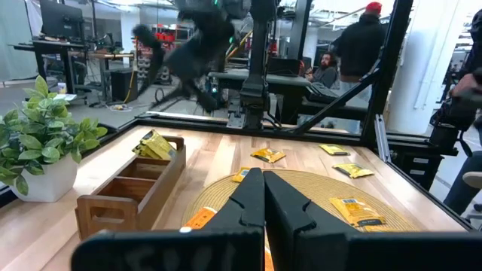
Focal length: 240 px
Centering the claw on the wooden box at (123, 207) means moving it 15.3 cm to the left and 12.0 cm down.
Along the gripper's pointing direction, the wooden box at (123, 207) lies ahead of the fingertips by 14.5 cm.
